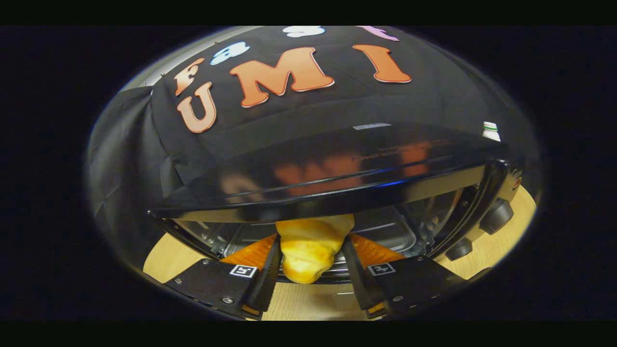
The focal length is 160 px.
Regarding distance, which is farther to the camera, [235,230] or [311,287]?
[235,230]

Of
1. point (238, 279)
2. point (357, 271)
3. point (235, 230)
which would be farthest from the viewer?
point (235, 230)

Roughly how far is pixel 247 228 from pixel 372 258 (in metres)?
0.214

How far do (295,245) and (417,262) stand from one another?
0.311 ft

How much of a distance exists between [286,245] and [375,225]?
11.0 centimetres

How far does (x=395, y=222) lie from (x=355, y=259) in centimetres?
9.4

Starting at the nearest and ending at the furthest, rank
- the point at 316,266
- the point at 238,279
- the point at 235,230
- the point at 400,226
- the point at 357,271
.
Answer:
the point at 238,279 < the point at 357,271 < the point at 316,266 < the point at 400,226 < the point at 235,230

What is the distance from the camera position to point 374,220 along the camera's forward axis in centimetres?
17.5

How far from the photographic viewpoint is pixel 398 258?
0.083 m

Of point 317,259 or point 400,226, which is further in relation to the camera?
point 400,226

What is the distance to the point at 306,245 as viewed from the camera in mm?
115

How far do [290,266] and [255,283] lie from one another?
0.178ft

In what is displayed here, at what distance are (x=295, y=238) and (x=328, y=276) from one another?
10.3 cm

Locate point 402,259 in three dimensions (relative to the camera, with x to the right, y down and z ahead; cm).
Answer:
(5.7, 6.1, 7.3)

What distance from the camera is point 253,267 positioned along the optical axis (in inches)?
2.88

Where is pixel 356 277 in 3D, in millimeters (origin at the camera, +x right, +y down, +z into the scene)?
(28, 74, 76)

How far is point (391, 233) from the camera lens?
14.7 centimetres

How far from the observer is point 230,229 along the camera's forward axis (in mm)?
226

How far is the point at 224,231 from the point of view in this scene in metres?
0.214

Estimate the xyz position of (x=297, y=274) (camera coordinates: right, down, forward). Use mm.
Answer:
(-13, 95, 105)

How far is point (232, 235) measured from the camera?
8.75 inches

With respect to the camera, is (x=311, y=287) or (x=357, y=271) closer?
(x=357, y=271)

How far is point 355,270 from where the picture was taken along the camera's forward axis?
83 millimetres
